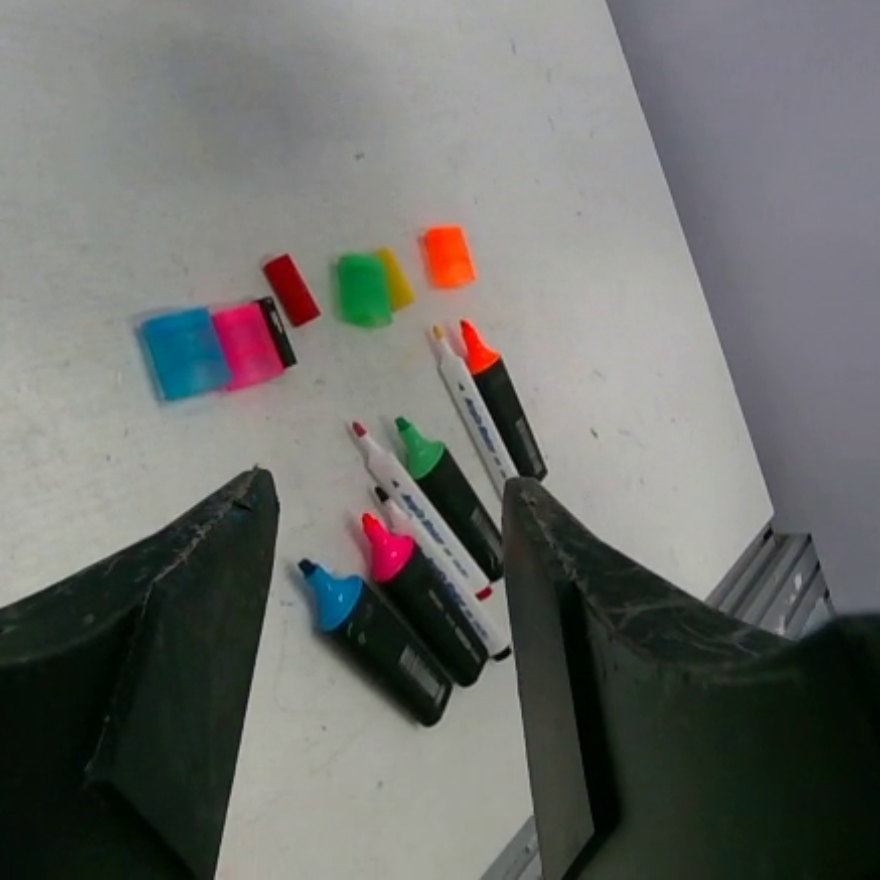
I'm about to grab the black marker near (x=355, y=617). How wide is it? In mm, please. No need to be exact. Number only. -> 27
Estimate the distance from the camera to the white pen near (x=490, y=629). In mm, please. No need to be exact. Number only. -> 384
How far would I have to move to get from the white pen near (x=490, y=629) to the black marker near (x=355, y=617) in a straight line? In mm, please. No need to be exact. Number only. -> 96
